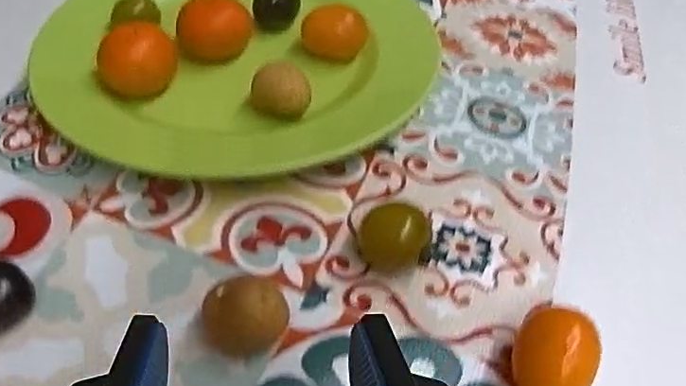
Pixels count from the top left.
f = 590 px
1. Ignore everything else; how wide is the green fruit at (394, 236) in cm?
The estimated width of the green fruit at (394, 236) is 2.8 cm.
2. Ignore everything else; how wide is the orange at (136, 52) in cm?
The estimated width of the orange at (136, 52) is 3.9 cm.
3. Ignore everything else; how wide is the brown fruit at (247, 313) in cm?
The estimated width of the brown fruit at (247, 313) is 2.9 cm.
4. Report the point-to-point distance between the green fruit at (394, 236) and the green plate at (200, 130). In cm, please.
As the crow flies, the green fruit at (394, 236) to the green plate at (200, 130) is 10.7 cm.
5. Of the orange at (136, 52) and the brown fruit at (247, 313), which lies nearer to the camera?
Between the orange at (136, 52) and the brown fruit at (247, 313), the one that comes first in depth is the brown fruit.
